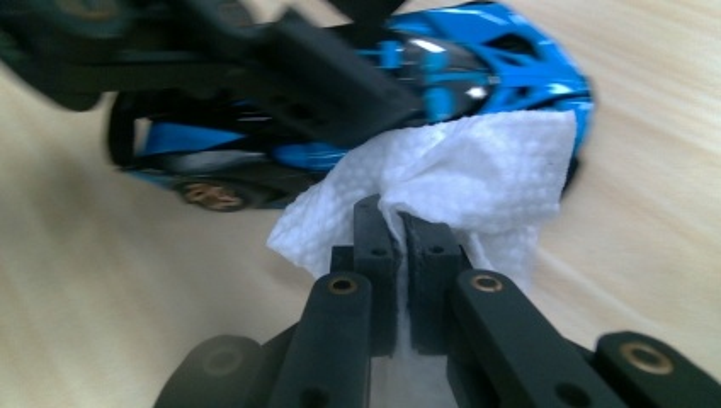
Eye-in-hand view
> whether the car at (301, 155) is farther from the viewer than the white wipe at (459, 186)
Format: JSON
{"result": true}
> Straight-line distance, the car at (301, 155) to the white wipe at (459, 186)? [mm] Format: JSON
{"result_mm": 50}
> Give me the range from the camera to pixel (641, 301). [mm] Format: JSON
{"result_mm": 99}
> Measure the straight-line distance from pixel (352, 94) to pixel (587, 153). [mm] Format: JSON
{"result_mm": 88}
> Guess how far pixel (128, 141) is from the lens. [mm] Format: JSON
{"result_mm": 109}
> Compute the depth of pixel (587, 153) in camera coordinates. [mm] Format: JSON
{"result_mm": 122}
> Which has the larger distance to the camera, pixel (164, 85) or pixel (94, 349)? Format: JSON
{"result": "pixel (94, 349)"}
